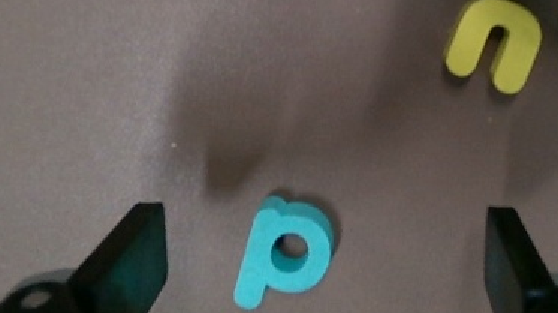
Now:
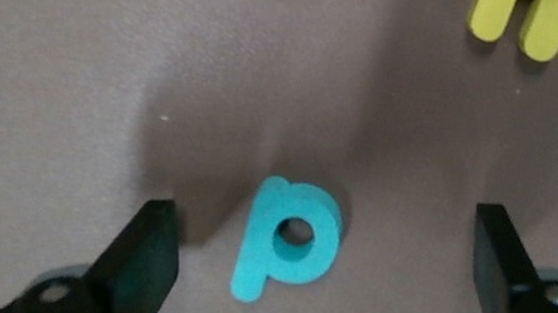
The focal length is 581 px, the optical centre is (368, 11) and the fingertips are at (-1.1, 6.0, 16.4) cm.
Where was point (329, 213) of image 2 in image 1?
[322, 229]
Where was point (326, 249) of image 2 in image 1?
[319, 261]
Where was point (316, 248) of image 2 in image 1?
[310, 260]
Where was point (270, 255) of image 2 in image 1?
[268, 267]
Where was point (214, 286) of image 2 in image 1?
[219, 295]
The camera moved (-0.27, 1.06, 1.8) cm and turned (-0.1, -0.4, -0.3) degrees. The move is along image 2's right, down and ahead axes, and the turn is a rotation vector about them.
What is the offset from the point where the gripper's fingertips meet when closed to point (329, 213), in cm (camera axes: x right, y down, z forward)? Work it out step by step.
In image 1: (322, 229)
Lens distortion: small, but there's too little parallax to triangulate reliably
Depth by eye: about 14.9 cm
Right of the camera = (x - centre x) * depth / focal length = (329 - 368) * 14.9 / 581 = -1.0 cm
Down from the camera = (y - centre y) * depth / focal length = (213 - 11) * 14.9 / 581 = 5.2 cm
Offset = (right, down, depth) - fingertips = (-1.0, 5.2, 14.9) - (-1.1, 6.0, 16.4) = (0.1, -0.8, -1.5) cm
Is that point where the fingertips would close? yes
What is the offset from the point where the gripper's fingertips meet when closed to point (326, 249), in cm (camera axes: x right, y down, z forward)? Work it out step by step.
In image 1: (319, 261)
Lens distortion: small, but there's too little parallax to triangulate reliably
Depth by eye: about 15.0 cm
Right of the camera = (x - centre x) * depth / focal length = (326 - 368) * 15.0 / 581 = -1.1 cm
Down from the camera = (y - centre y) * depth / focal length = (249 - 11) * 15.0 / 581 = 6.1 cm
Offset = (right, down, depth) - fingertips = (-1.1, 6.1, 15.0) - (-1.1, 6.0, 16.4) = (0.0, 0.1, -1.4) cm
Is that point where the fingertips would close? yes
